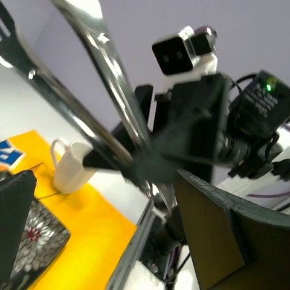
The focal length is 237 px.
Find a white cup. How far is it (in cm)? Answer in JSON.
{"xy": [71, 166], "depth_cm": 50.3}
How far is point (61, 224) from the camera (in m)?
0.458
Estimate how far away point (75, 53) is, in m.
0.874
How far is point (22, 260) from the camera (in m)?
0.382
